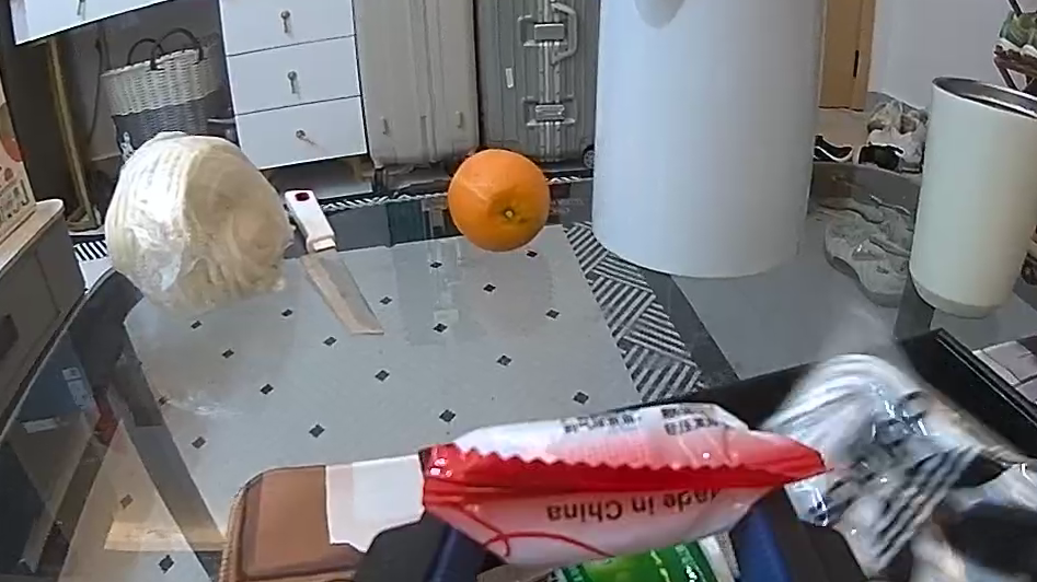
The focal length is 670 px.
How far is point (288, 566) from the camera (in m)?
0.209
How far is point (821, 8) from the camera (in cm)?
35.5
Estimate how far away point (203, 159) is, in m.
0.340
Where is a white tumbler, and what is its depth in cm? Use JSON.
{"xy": [995, 139], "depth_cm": 30.4}
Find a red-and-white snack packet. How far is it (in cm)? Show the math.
Pixel: (612, 485)
Edges: (615, 412), (632, 553)
Apparent size = √((632 - 615)² + (553 - 412)²) = 142 px
Real size ≈ 2.2 cm
Distance from the camera = focal length × real size / apparent size = 670 × 2.2 / 142 = 10.4 cm
